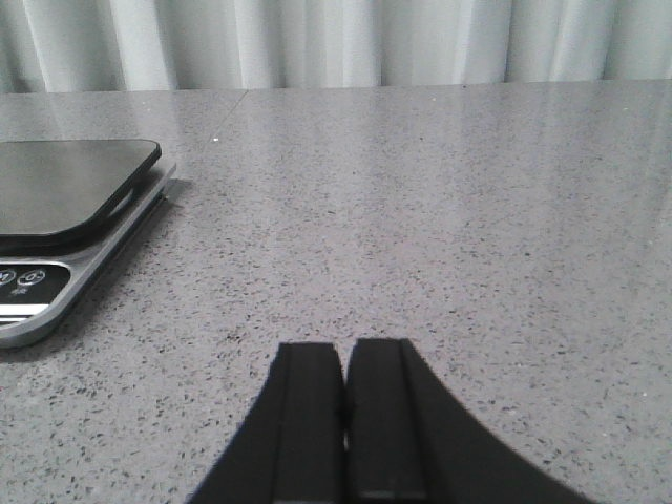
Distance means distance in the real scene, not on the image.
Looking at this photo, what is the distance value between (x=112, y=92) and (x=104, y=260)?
0.467 metres

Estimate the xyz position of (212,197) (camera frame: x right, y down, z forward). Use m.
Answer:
(-0.087, -0.030, 0.376)

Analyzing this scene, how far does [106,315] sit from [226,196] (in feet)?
0.465

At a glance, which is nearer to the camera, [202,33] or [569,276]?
[569,276]

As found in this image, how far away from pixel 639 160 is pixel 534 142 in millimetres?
82

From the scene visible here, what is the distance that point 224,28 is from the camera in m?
0.666

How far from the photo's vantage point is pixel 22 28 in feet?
2.260

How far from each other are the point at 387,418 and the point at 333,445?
0.038 ft

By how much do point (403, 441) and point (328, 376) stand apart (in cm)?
2.0

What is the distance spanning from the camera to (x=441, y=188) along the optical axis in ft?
1.238

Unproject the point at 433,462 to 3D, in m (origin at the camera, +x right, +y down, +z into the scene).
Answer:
(0.014, 0.030, 0.070)

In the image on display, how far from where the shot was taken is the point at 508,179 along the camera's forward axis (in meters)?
0.388

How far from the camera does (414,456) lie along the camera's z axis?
0.247 ft

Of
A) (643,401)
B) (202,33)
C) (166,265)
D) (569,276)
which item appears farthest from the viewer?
(202,33)

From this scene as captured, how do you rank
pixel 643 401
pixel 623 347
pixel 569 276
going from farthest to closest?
pixel 569 276, pixel 623 347, pixel 643 401

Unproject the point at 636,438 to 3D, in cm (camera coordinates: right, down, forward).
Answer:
(10.8, 7.0, 18.4)

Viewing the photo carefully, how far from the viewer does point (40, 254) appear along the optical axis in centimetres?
26.2

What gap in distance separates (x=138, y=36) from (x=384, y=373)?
67.3 cm

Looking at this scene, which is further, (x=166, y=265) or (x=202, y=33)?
(x=202, y=33)

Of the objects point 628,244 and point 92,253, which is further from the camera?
point 628,244

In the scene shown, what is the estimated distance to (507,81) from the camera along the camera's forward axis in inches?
26.99

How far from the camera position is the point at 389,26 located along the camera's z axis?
0.654m

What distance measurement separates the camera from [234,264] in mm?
295
